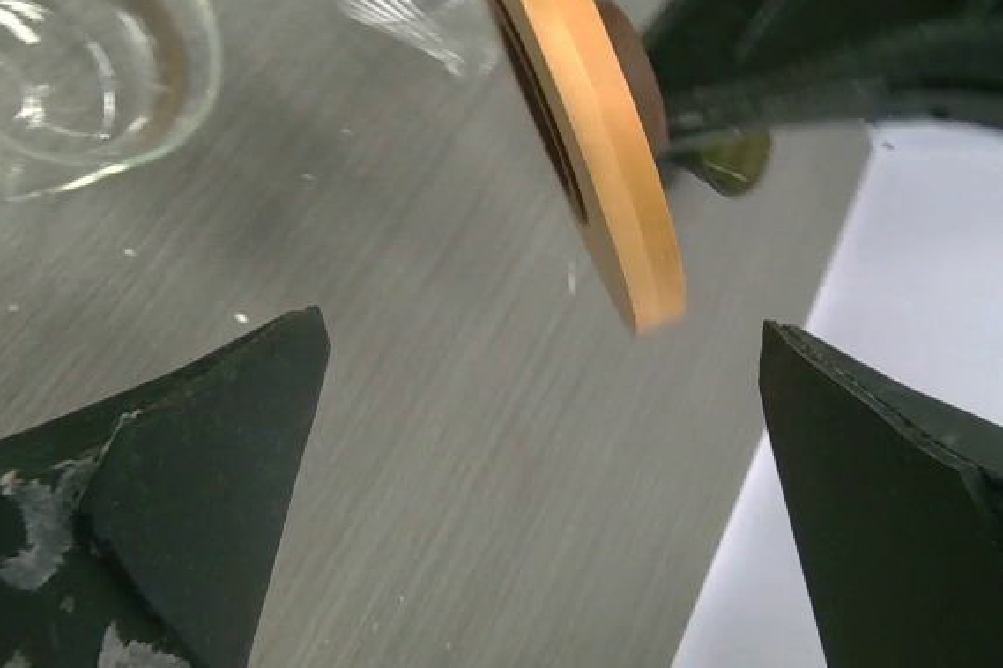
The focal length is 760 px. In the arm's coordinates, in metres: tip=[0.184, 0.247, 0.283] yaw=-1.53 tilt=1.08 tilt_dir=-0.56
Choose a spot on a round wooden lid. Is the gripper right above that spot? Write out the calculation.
Round wooden lid: pixel (561, 51)
Spot straight below the gripper: (100, 255)
Error right in the image ≈ -0.005 m, after correcting for the viewing angle (in raw pixels, the point is right of the landing spot)
Error up in the image ≈ 0.052 m
Image right, in the arm's axes = (cos(yaw), sin(yaw)) = (cos(-1.53), sin(-1.53)) = (0.041, -0.999)
Image up, in the arm's axes = (-sin(yaw), cos(yaw)) = (0.999, 0.041)
Move = error right × image right + error up × image up = -0.005 × (0.041, -0.999) + 0.052 × (0.999, 0.041) = (0.052, 0.007) m
New position = tip + move = (0.184, 0.247) + (0.052, 0.007) = (0.236, 0.254) m
Distance to move = √(0.052² + 0.007²) = 0.052 m
Lined up (within 0.02 m)? 0.052 ≥ 0.02, so no
